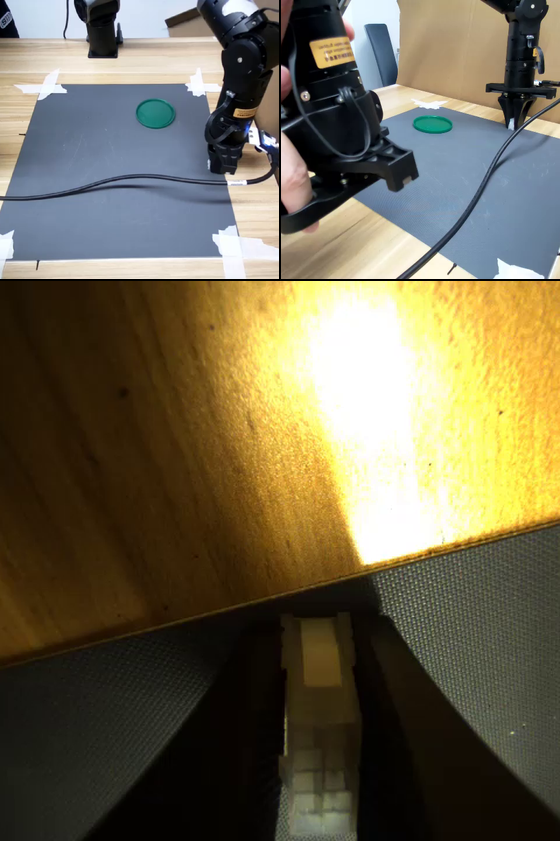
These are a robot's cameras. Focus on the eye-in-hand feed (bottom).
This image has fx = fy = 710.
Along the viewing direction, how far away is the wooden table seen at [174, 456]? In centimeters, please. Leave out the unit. 10.2
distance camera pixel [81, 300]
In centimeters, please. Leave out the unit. 9.1
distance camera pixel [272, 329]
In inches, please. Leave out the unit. 3.7
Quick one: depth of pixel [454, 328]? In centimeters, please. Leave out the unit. 9.8
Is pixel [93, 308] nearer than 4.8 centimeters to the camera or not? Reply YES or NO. NO
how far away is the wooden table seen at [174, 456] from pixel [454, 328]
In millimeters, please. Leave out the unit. 43
